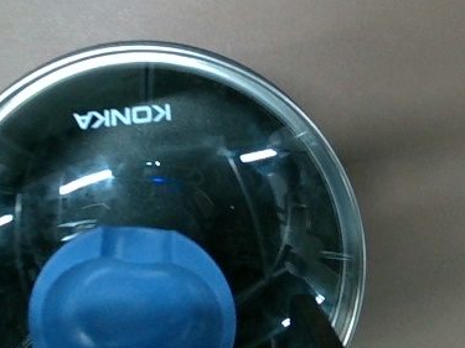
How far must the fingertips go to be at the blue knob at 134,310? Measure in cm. 3.0
